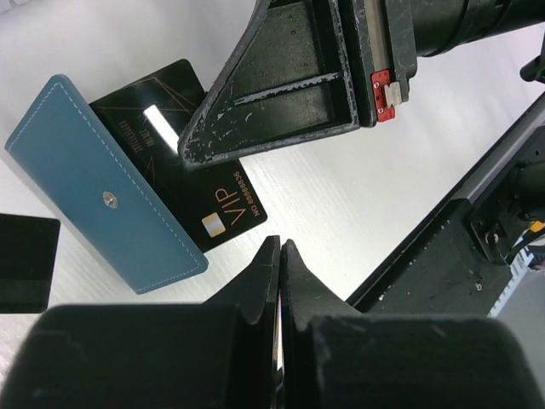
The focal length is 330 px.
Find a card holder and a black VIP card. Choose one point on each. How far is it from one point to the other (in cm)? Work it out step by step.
Card holder: at (61, 144), depth ≈ 14.7 cm
Black VIP card: at (215, 204), depth ≈ 16.0 cm
Offset across the image ≈ 7.1 cm
Depth offset = 16.0 − 14.7 = 1.3 cm
Total distance = √(offset across the image² + depth offset²) = √(7.1² + 1.3²) = 7.2 cm
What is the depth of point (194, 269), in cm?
15.9
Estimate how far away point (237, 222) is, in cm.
16.5
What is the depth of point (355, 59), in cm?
13.1
